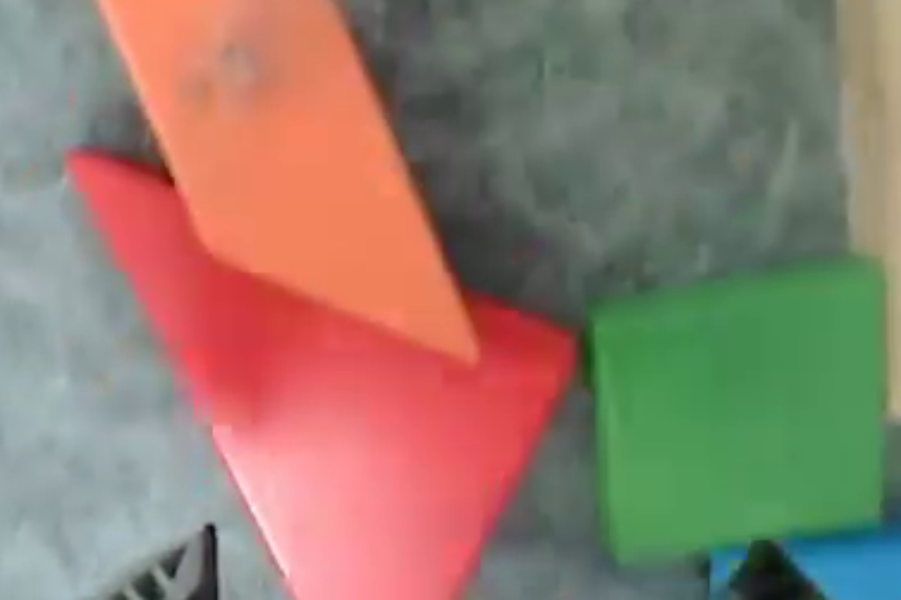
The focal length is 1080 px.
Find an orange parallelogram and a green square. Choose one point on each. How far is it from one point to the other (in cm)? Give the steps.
Orange parallelogram: at (268, 103), depth ≈ 12.5 cm
Green square: at (737, 405), depth ≈ 14.0 cm
Difference in the image plane ≈ 6.9 cm
Depth difference = 14.0 - 12.5 = 1.5 cm
Distance = √(difference in the image plane² + depth difference²) = √(6.9² + 1.5²) = 7.1 cm
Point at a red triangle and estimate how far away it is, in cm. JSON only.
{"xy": [364, 460], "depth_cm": 13.9}
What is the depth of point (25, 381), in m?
0.149
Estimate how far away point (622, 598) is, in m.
0.160
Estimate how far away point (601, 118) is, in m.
0.136
